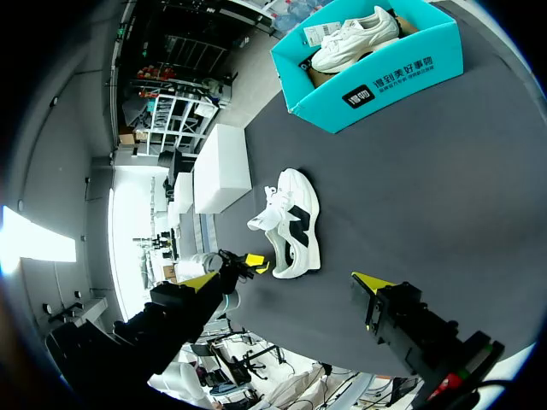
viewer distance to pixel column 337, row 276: 42.0 centimetres.
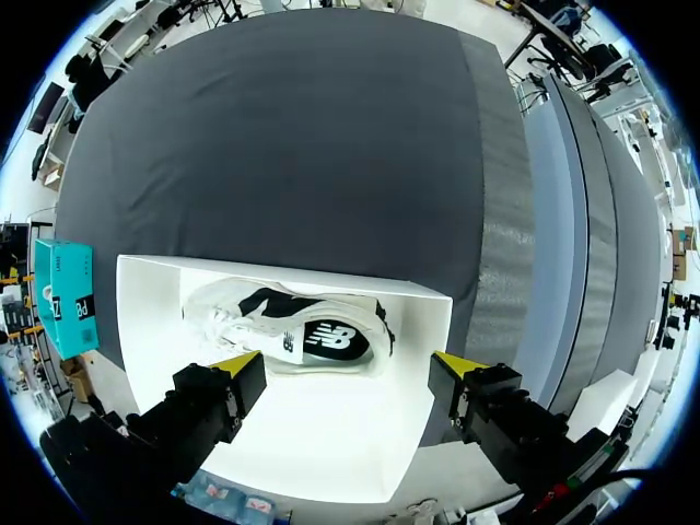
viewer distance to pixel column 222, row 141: 31.0 centimetres.
